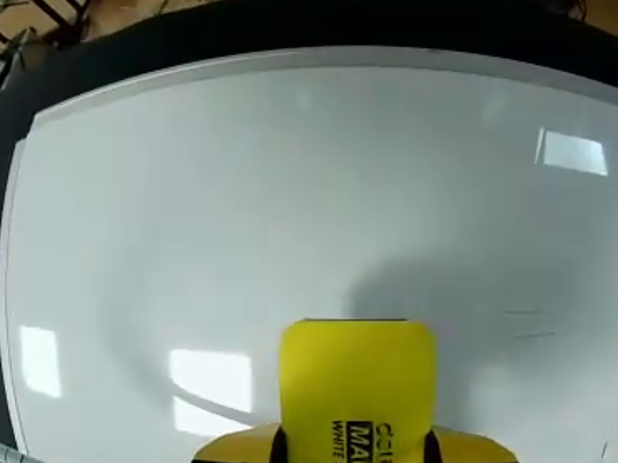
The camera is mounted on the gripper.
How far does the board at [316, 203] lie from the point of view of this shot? 17.7 centimeters
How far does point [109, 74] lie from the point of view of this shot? 22.4 centimeters
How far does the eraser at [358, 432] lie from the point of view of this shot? 8.7 centimeters
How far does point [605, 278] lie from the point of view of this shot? 14.5 centimeters
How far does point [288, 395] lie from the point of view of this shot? 9.4 centimeters
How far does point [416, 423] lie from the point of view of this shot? 8.6 centimeters
